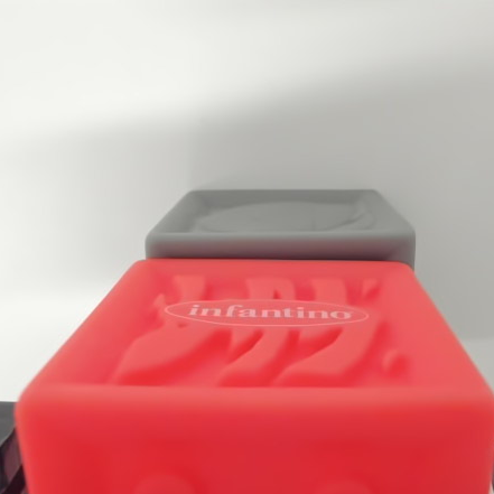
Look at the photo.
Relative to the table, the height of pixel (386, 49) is 0mm.
